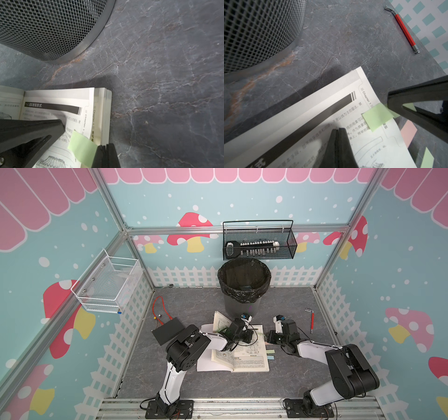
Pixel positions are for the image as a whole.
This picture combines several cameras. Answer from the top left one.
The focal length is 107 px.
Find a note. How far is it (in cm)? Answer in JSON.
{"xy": [82, 147], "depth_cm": 12.0}
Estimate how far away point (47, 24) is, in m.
0.127
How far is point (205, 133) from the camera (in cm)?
9.4
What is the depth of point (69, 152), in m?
0.134
